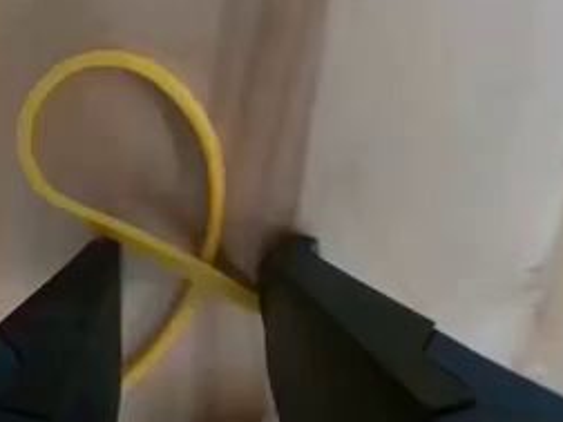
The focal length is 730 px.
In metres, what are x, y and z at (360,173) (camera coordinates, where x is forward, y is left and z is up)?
(0.098, -0.010, 0.005)

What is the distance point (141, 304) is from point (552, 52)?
63 millimetres

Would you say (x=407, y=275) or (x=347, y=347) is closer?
(x=347, y=347)

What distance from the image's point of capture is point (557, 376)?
12.1cm

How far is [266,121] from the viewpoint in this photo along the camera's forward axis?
92 millimetres

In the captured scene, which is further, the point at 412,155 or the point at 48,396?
the point at 412,155

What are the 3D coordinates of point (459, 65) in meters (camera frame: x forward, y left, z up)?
(0.092, -0.021, 0.018)

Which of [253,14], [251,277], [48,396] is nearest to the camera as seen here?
[48,396]

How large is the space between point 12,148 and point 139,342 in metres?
0.037

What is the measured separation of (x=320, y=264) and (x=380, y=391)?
0.090 ft

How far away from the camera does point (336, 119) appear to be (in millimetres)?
93

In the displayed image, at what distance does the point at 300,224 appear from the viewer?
0.101 metres

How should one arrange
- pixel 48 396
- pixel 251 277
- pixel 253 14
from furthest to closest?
pixel 251 277
pixel 253 14
pixel 48 396

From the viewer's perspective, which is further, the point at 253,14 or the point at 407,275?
the point at 407,275

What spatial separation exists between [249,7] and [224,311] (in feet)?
0.148

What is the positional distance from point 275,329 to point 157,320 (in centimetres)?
2.0

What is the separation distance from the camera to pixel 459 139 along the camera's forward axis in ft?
0.318

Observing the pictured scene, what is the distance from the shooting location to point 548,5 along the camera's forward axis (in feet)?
0.292

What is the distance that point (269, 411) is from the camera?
0.120 metres

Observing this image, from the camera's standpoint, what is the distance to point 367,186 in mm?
99

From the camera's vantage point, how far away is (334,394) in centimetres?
8.0

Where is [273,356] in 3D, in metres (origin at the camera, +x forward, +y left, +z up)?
(0.100, 0.002, -0.019)

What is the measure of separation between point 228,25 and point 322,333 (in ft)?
0.120
